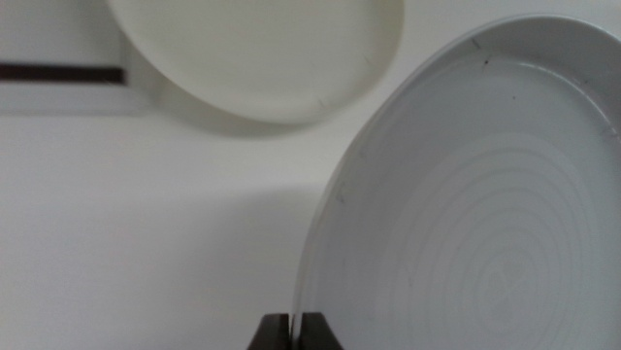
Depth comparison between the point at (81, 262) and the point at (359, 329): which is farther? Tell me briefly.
That would be the point at (81, 262).

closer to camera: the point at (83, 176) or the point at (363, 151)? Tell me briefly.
Pretty sure it's the point at (363, 151).

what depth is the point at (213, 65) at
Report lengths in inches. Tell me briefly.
Somewhere near 10.7 in.

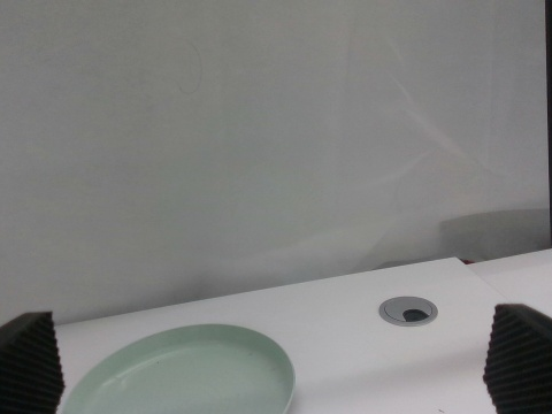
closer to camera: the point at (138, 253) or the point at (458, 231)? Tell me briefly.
Pretty sure it's the point at (138, 253).

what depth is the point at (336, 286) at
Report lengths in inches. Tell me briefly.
Somewhere near 23.7 in.

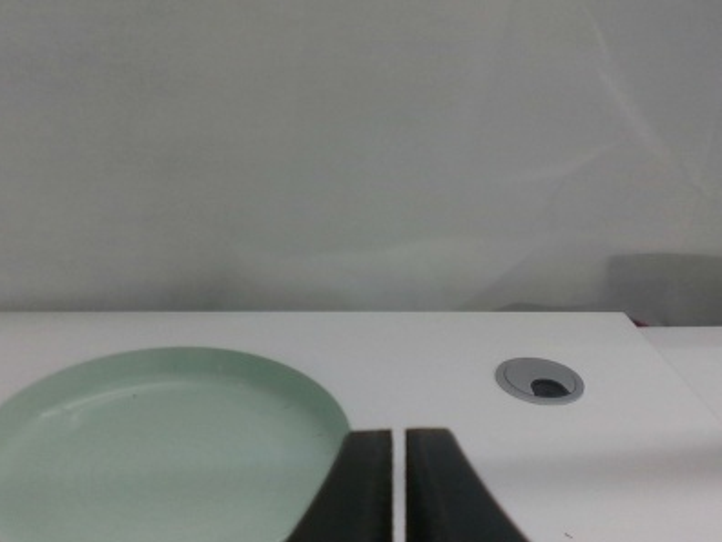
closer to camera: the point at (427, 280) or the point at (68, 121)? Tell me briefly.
Pretty sure it's the point at (68, 121).

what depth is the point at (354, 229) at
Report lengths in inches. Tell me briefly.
Somewhere near 24.0 in.

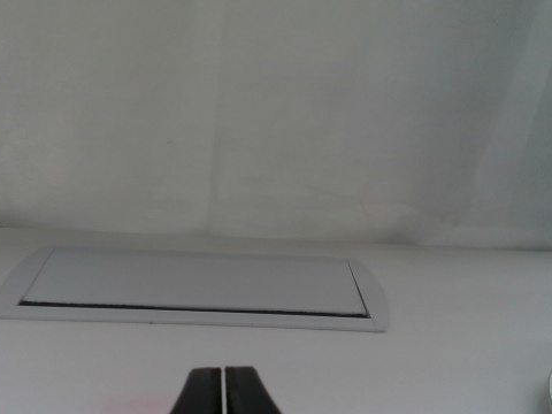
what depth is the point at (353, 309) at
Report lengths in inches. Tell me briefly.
Somewhere near 18.2 in.

